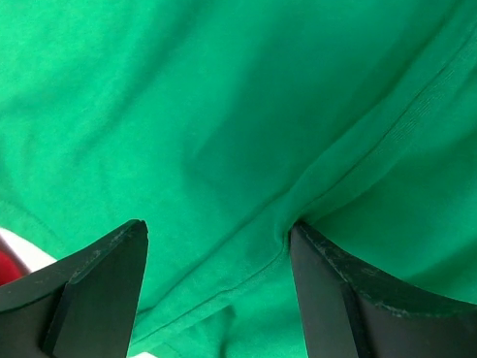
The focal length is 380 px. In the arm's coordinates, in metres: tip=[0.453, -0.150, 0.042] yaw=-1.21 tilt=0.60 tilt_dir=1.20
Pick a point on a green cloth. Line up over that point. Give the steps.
Green cloth: pixel (220, 95)
Going straight down, the gripper lands at: (240, 197)
Offset right in the picture ≈ -0.007 m
Offset up in the picture ≈ 0.046 m
Picture right, in the arm's axes = (cos(yaw), sin(yaw)) = (cos(-1.21), sin(-1.21)) = (0.353, -0.936)
Picture up, in the arm's axes = (-sin(yaw), cos(yaw)) = (0.936, 0.353)
Move = offset right × picture right + offset up × picture up = -0.007 × (0.353, -0.936) + 0.046 × (0.936, 0.353) = (0.041, 0.023) m
Goal = tip + move = (0.453, -0.150) + (0.041, 0.023) = (0.494, -0.127) m
Length of the move = √(0.041² + 0.023²) = 0.047 m
Already lined up (within 0.02 m)? 0.047 ≥ 0.02, so no
